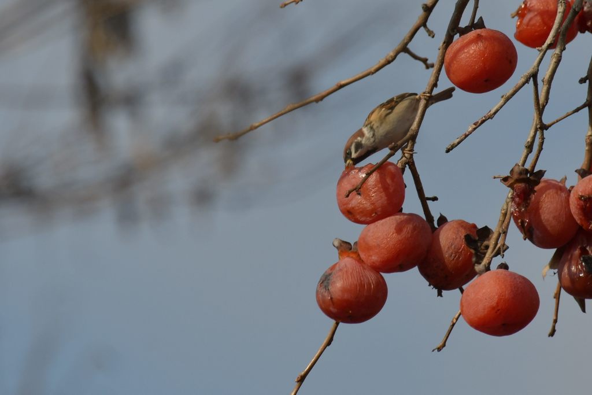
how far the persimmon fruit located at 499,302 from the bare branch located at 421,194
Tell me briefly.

Approximately 6.4 inches.

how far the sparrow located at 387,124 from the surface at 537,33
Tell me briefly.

Approximately 7.6 inches.

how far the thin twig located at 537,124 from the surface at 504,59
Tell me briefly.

Approximately 6.6 inches.

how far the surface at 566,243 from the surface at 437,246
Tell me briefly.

Approximately 4.6 inches.

